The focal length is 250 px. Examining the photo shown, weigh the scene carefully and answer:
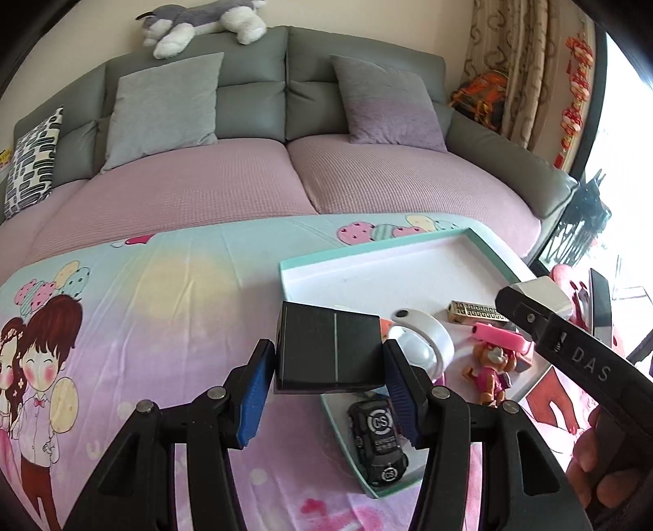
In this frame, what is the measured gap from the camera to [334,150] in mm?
630

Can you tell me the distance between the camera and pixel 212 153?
21.63 inches

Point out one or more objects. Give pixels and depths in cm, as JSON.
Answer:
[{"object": "cartoon-print sheet", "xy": [143, 294], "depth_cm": 23.4}, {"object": "teal-rimmed tray", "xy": [359, 253], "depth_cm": 28.6}, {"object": "black toy car", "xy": [380, 441], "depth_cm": 14.5}, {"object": "black charger block", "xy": [329, 351], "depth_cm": 10.9}, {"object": "white tape roll", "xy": [425, 341], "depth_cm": 16.7}, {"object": "grey-and-pink sofa", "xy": [245, 180], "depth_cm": 45.8}]

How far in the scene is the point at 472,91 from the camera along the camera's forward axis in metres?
0.894

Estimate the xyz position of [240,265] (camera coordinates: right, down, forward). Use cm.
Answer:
(-9.9, -1.8, 28.2)

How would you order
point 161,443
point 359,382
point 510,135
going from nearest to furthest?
1. point 161,443
2. point 359,382
3. point 510,135

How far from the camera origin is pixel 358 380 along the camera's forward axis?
105 mm

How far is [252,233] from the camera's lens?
1.073ft

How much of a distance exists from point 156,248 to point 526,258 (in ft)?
3.747

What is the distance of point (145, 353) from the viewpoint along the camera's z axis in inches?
7.50

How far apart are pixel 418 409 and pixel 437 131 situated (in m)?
0.991

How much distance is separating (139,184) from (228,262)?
1.282 feet

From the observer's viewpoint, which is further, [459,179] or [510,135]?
[510,135]

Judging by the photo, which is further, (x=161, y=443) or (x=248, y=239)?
(x=248, y=239)

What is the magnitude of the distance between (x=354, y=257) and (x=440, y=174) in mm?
479

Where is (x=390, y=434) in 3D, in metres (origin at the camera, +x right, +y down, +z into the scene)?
(0.046, 0.107, 0.148)

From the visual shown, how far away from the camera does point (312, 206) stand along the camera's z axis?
18.53 inches

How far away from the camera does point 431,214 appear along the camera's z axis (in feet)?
1.380
